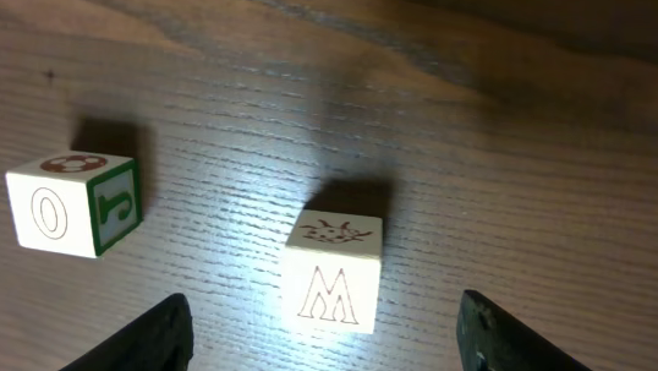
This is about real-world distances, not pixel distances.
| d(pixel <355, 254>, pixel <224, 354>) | 98 mm. |
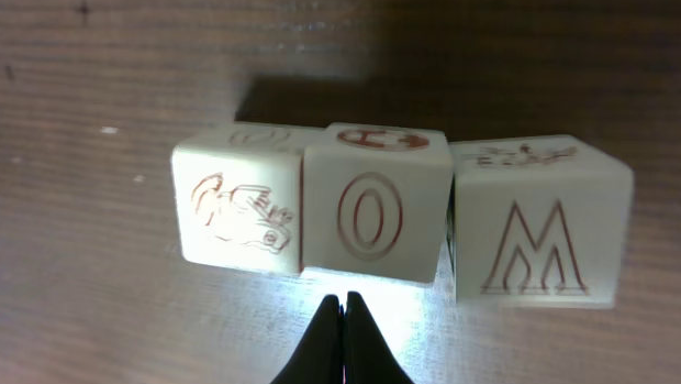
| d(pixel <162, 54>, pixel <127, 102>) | 20 mm. |
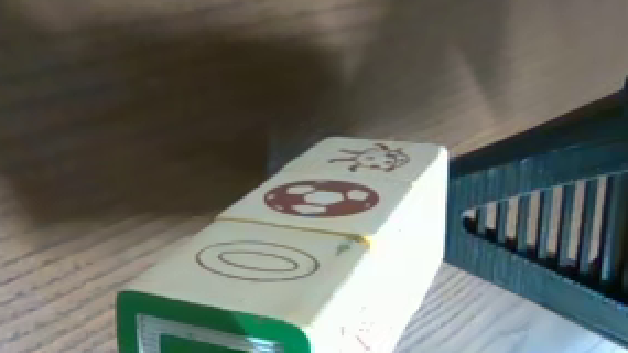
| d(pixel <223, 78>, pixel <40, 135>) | 47 mm. |
